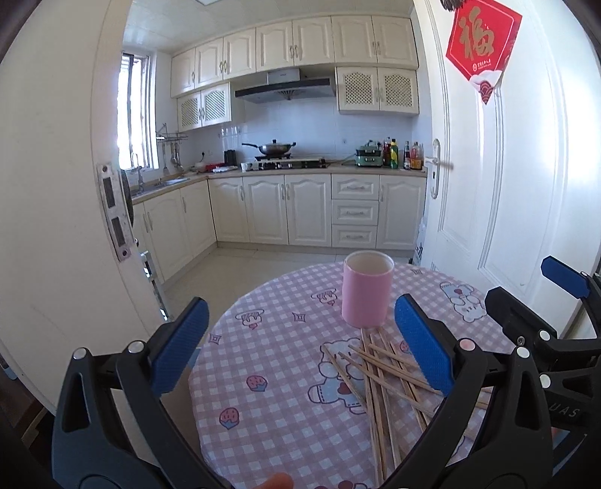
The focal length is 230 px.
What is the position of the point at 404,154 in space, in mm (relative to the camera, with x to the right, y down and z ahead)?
(903, -683, 1845)

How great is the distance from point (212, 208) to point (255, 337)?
2.099 meters

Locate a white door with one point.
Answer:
(507, 181)

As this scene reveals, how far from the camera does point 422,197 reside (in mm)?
1743

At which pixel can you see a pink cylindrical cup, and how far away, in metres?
(367, 292), 0.327 metres

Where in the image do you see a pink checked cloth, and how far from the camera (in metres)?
(274, 380), 0.267 metres

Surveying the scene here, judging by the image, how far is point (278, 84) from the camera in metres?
1.755

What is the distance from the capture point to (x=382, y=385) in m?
0.240

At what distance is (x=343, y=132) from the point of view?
7.223 feet

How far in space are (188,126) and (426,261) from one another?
2.643 metres

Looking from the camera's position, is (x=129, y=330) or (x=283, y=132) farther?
(x=283, y=132)

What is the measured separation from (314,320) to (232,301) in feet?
4.225

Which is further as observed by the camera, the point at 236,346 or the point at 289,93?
the point at 289,93

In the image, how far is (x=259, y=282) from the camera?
68.66 inches

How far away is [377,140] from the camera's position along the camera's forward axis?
84.77 inches

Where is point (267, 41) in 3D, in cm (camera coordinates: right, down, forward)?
(-33.2, -180.6, 164.2)

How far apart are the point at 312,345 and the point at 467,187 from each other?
68.4 cm

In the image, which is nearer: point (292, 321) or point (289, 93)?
point (292, 321)

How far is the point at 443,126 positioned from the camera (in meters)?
0.709

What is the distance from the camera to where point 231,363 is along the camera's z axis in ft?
0.966
